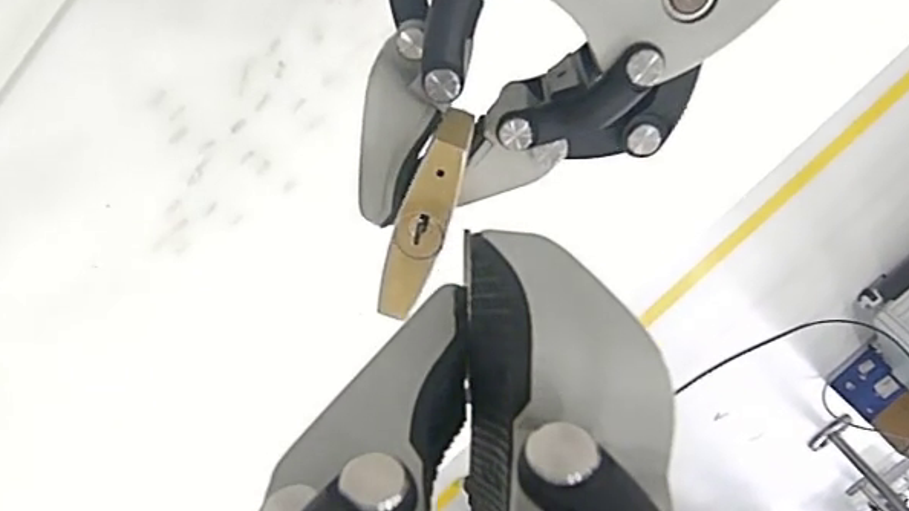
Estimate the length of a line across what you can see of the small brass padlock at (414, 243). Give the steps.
Real size ≈ 5.3 cm
Endpoints: (390, 316), (459, 110)
Size in the image = √((459 − 390)² + (316 − 110)²) = 217 px
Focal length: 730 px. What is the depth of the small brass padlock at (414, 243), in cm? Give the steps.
Distance from the camera = focal length × real size / size in the image = 730 × 5.3 / 217 = 17.8 cm
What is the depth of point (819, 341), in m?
3.155
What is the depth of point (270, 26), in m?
0.279
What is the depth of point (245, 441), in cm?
45.2
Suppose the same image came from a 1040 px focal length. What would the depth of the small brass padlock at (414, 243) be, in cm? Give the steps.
Distance from the camera = focal length × real size / size in the image = 1040 × 5.3 / 217 = 25.4 cm
